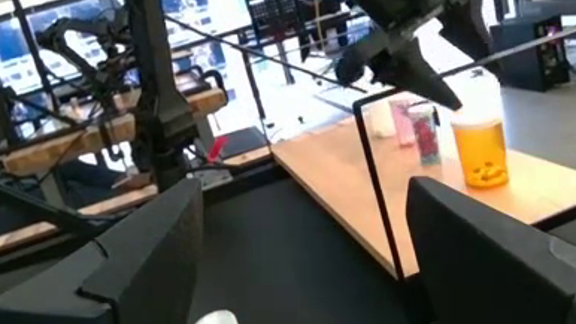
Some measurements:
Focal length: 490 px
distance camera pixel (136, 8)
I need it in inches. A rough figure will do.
roughly 24 inches

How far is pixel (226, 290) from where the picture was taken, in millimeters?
roughly 488 millimeters

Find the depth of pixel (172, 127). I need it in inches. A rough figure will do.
roughly 26 inches

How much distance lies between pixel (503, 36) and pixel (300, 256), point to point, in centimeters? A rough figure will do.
roughly 303 centimeters

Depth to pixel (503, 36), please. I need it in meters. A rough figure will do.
roughly 3.07 meters

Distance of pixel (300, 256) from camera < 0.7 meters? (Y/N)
Y

